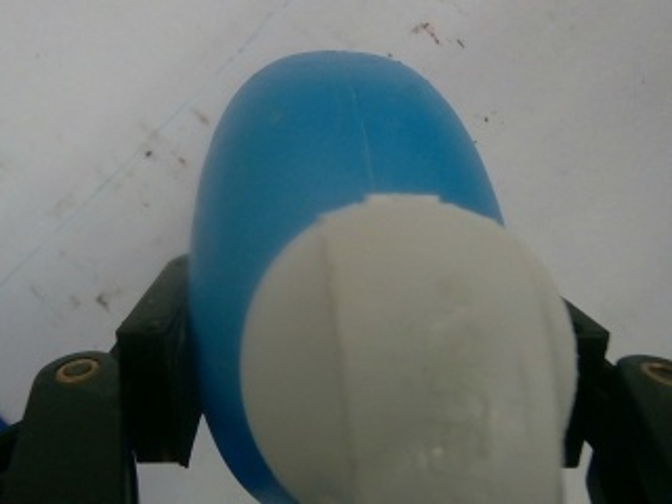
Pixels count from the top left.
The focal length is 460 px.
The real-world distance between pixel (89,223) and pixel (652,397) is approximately 0.224 m.
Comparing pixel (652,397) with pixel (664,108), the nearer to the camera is pixel (652,397).
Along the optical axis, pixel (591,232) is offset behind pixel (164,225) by 0.034 m.
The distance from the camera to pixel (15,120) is 0.209 m.
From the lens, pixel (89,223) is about 0.214 m away.
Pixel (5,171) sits 0.208 m from the camera.
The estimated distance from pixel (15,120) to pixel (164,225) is 0.089 m.
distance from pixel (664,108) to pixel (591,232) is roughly 0.077 m
